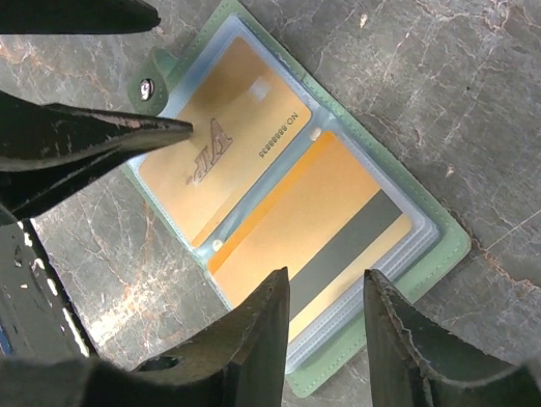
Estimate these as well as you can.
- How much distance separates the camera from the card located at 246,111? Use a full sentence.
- The picture puts the card located at 246,111 at a depth of 19.8 cm.
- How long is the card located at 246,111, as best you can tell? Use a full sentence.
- The estimate for the length of the card located at 246,111 is 8.5 cm.
